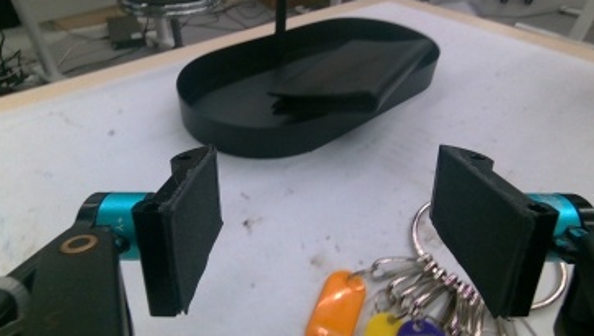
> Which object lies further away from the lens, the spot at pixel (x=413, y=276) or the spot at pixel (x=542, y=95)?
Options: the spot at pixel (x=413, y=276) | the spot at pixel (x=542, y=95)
the spot at pixel (x=542, y=95)
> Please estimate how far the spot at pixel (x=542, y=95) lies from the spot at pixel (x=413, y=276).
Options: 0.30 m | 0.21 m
0.30 m
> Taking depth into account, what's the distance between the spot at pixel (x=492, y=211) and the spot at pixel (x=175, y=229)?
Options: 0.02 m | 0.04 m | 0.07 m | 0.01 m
0.07 m
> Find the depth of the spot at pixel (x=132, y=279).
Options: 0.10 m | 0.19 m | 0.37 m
0.19 m
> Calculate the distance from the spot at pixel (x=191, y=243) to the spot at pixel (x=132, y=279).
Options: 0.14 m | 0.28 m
0.14 m
